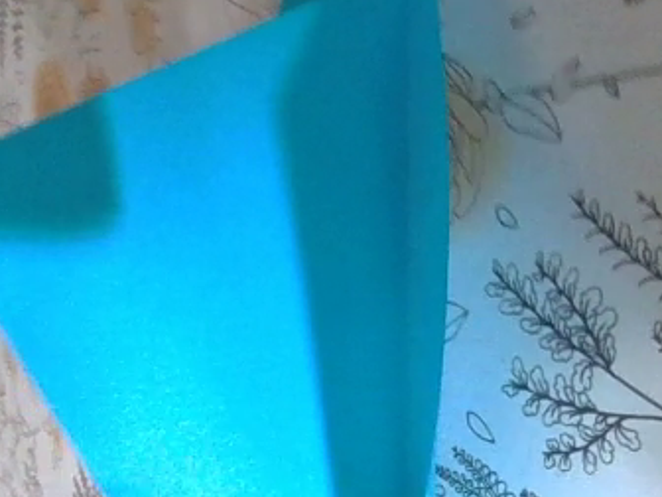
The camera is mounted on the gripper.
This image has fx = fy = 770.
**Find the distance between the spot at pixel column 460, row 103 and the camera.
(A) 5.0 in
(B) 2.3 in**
A

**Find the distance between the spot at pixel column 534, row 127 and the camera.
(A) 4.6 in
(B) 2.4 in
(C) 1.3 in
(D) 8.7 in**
A

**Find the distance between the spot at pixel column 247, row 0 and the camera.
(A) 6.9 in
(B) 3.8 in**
A

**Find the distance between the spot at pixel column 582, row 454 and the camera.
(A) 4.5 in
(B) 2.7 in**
A

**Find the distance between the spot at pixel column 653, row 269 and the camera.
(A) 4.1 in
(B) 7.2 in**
A

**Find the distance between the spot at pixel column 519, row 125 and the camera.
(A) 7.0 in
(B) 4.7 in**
B

